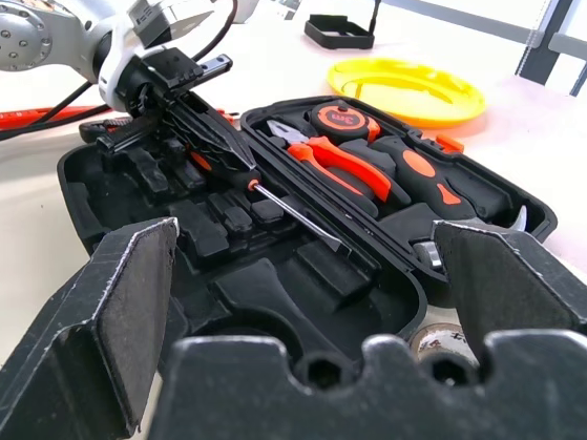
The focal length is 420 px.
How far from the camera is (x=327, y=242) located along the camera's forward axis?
26.3 centimetres

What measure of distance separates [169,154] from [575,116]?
0.541 meters

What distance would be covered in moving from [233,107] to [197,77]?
0.165 m

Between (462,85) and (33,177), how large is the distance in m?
0.496

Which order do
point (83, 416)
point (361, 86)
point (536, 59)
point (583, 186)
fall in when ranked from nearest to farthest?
point (83, 416), point (583, 186), point (361, 86), point (536, 59)

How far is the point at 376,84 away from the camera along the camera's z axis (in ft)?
1.852

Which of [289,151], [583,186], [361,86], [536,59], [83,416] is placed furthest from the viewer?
[536,59]

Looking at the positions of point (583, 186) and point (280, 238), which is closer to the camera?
point (280, 238)

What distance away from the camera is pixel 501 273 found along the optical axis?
3.00 inches

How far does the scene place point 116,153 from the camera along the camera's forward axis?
30.0 centimetres

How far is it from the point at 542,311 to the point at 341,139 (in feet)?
1.053

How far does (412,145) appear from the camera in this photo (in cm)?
37.3

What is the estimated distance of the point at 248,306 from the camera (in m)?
0.214

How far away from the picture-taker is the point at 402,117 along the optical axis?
455mm

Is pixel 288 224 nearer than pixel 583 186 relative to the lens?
Yes

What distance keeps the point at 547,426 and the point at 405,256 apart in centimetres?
21.0

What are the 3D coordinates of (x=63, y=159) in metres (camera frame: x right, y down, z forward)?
(-0.155, -0.041, 0.275)

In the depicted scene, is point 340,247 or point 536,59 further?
point 536,59

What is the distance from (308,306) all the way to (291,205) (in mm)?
81

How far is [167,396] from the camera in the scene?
4.6cm

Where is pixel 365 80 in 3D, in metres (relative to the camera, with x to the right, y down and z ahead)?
(0.098, -0.190, 0.565)

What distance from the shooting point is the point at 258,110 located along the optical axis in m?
0.379

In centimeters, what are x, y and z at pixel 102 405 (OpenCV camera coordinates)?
(-2.9, 2.9, 6.3)
